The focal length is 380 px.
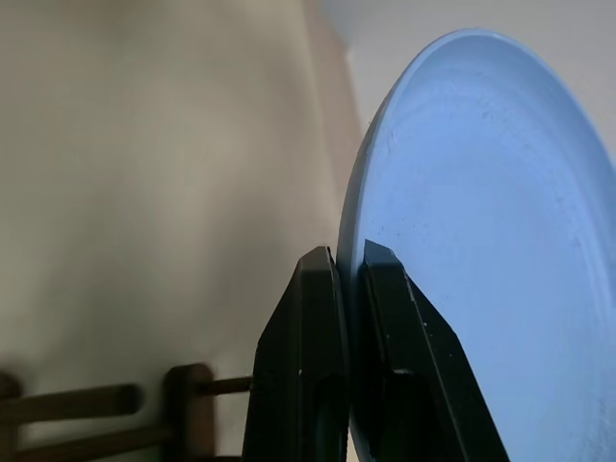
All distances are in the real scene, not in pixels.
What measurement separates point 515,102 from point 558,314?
0.313 feet

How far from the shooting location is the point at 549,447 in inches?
5.57

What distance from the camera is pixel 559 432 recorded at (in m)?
0.148

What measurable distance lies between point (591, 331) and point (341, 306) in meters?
0.170

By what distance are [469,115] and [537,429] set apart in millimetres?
122

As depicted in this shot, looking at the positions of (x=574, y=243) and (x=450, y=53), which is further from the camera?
(x=574, y=243)

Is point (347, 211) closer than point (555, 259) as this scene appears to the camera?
Yes

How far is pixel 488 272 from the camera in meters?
0.145

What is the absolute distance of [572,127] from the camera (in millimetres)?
176

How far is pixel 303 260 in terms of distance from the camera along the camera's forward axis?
0.265ft

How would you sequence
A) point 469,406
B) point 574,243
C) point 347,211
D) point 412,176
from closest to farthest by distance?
point 469,406 → point 347,211 → point 412,176 → point 574,243

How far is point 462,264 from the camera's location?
0.449 ft

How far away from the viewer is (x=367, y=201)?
0.085 meters

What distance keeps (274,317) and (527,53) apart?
15.2 cm

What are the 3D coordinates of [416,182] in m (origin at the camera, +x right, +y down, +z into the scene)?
(0.038, -0.016, 0.129)

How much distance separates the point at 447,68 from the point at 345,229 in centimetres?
8.6

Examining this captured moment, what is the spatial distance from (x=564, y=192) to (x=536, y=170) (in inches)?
0.94

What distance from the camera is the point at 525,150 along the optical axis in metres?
0.170

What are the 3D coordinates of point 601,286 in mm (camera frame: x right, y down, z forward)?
(148, 28, 188)

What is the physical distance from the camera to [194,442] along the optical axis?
0.675 feet

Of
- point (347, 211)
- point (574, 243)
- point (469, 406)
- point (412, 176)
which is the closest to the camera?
point (469, 406)

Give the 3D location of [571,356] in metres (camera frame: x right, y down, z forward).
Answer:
(0.118, 0.055, 0.166)
